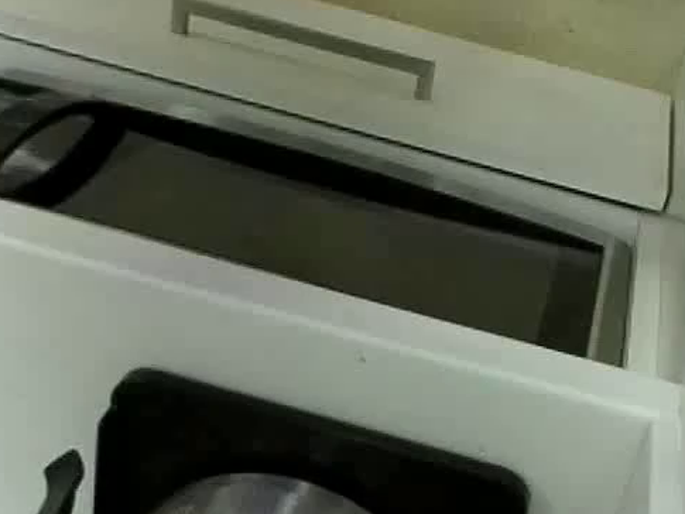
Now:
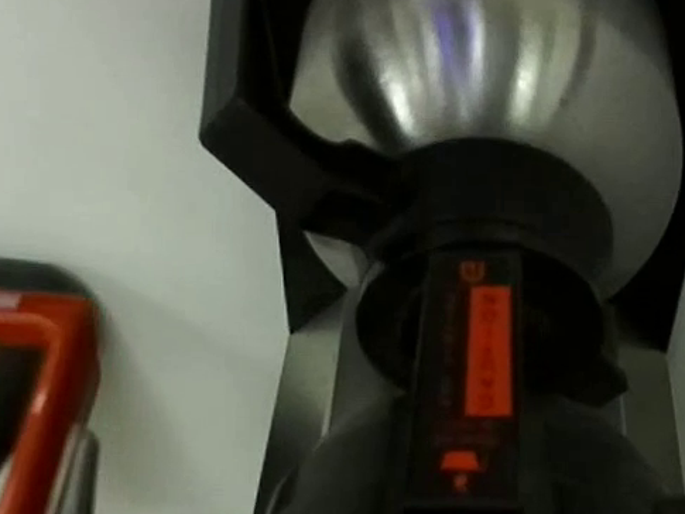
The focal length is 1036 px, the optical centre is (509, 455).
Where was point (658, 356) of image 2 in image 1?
out of view
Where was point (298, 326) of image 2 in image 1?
out of view
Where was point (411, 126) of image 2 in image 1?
out of view
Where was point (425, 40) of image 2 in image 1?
out of view
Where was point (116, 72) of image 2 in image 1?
out of view
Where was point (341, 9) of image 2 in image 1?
out of view
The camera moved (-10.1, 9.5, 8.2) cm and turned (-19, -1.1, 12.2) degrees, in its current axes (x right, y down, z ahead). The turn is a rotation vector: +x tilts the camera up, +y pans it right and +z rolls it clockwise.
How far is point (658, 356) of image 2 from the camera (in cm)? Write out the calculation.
Match in image 1: out of view, so can't triangulate
Estimated depth ≈ 59.6 cm
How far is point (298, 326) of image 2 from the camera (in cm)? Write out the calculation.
Match in image 1: out of view, so can't triangulate
Estimated depth ≈ 58.2 cm
